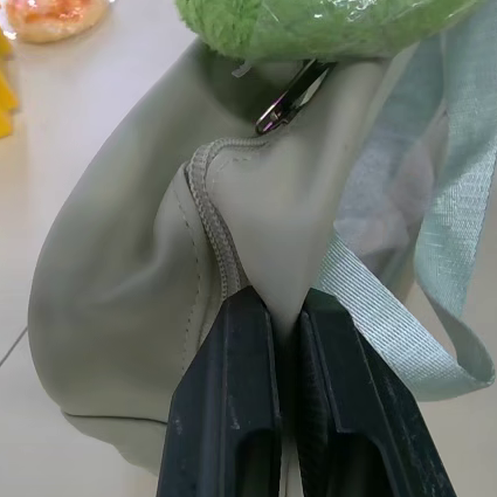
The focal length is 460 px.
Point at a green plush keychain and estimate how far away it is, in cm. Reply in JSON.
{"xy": [254, 23], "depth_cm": 9.1}
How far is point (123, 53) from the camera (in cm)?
41.2
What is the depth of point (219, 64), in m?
0.115
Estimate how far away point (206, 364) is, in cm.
6.8
